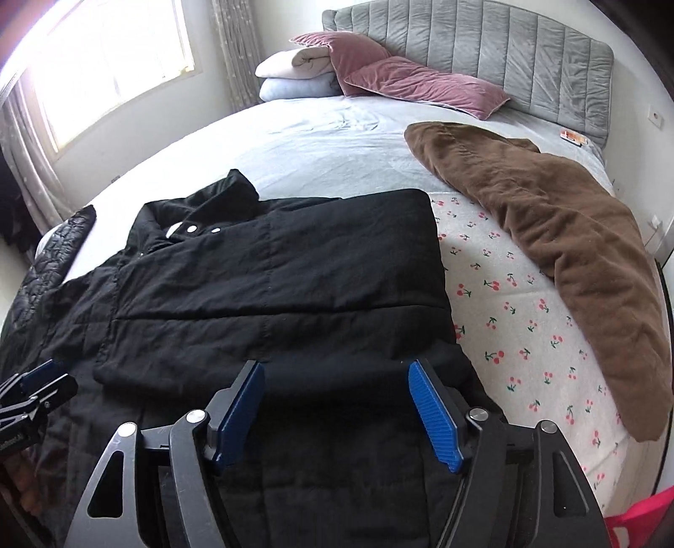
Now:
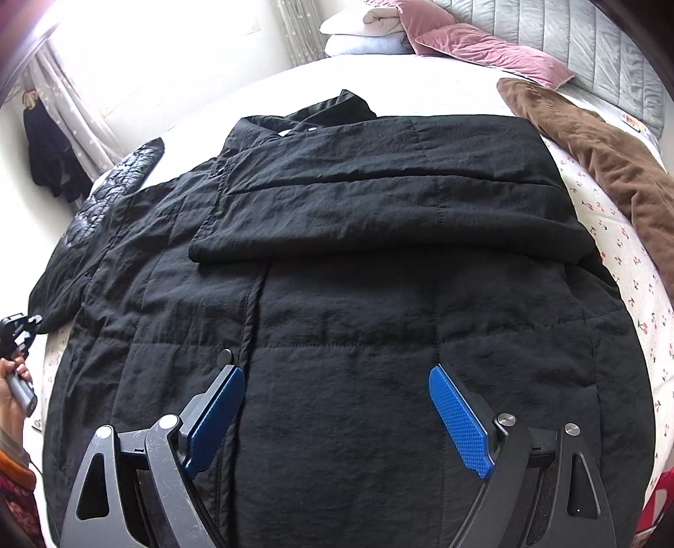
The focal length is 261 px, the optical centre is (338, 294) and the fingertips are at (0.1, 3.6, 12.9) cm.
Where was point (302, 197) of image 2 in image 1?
[158, 338]
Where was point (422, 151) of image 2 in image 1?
[268, 271]
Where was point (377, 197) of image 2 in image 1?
[208, 350]
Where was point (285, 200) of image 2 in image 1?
[149, 339]
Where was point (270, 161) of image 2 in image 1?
[145, 282]
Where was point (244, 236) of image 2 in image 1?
[123, 373]
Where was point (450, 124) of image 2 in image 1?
[308, 225]
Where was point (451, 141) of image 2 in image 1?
[303, 252]
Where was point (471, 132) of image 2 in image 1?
[328, 235]
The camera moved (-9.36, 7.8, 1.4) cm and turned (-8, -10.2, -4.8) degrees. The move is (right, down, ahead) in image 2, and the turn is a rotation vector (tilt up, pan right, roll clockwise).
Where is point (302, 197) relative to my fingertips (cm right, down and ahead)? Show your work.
Same point in image 1: (158, 338)
Lens distortion: too large to triangulate
Depth ≈ 20.2 cm
Right of the camera ≈ -3.0 cm
Down from the camera ≈ -8.0 cm
Offset = (right, down, depth) − fingertips = (-3.0, -8.0, 20.2) − (0.1, 3.6, 12.9) = (-3.1, -11.6, 7.3) cm
Is that point where the fingertips would close? no
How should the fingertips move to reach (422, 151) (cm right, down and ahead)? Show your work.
Same point in image 1: (268, 271)
Lens distortion: too large to triangulate
Depth ≈ 19.9 cm
Right of the camera ≈ 7.5 cm
Down from the camera ≈ -12.8 cm
Offset = (right, down, depth) − fingertips = (7.5, -12.8, 19.9) − (0.1, 3.6, 12.9) = (7.4, -16.4, 7.0) cm
Is that point where the fingertips would close? no
